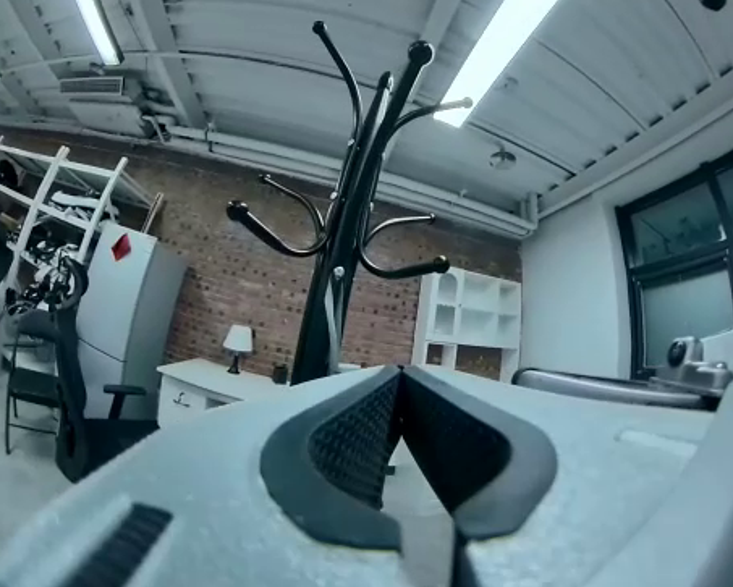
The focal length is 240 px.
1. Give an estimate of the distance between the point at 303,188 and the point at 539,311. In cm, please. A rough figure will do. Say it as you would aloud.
two hundred seventy centimetres
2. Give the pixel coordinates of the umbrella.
can't see any umbrella
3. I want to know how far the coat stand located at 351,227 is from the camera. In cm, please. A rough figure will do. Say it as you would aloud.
twenty-eight centimetres
